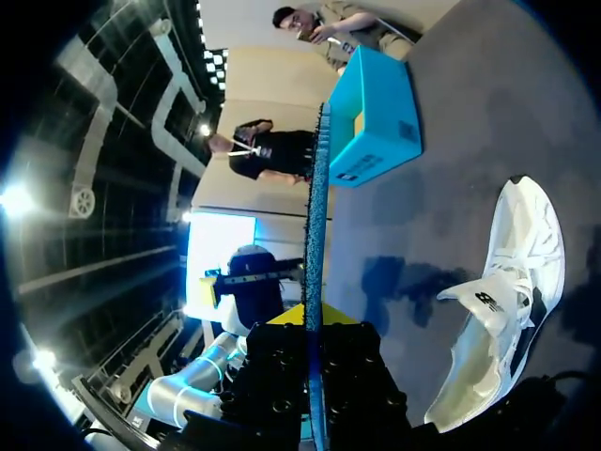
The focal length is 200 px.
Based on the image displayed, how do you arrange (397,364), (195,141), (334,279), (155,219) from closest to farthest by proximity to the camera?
(397,364)
(334,279)
(155,219)
(195,141)

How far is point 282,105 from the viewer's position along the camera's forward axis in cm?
209.1

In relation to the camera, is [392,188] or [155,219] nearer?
[392,188]

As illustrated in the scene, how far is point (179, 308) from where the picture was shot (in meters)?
4.155

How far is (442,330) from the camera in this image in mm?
249

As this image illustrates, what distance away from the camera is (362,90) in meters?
0.314

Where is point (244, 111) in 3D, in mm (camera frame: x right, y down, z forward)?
(-845, -1459, 1987)

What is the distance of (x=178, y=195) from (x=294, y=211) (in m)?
3.847

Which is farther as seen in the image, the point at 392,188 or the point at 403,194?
the point at 392,188

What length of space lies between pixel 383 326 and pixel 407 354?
0.111 meters

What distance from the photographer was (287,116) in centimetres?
208.7

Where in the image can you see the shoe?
(507, 301)

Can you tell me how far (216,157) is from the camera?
1.902m

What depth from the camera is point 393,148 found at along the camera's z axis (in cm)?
35.4

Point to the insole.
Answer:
(315, 226)

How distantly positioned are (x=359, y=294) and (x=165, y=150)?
4.808 meters

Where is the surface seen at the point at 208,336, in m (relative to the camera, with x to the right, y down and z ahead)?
(-1.388, 1.384, 2.053)

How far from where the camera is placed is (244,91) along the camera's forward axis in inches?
74.05

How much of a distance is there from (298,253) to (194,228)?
104.5cm
